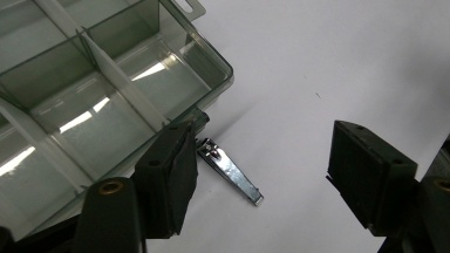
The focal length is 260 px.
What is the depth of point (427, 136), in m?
0.243
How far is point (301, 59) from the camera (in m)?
0.216
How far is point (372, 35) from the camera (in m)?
0.249
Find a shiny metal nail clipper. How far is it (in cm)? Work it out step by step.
Pixel: (230, 171)
Edge pixels: (199, 140), (260, 202)
Apparent size = sqrt((260 - 199)**2 + (202 - 140)**2) = 87 px
Actual size ~ 5.9 cm
Distance from the camera = focal length * actual size / apparent size = 260 * 5.9 / 87 = 17.6 cm
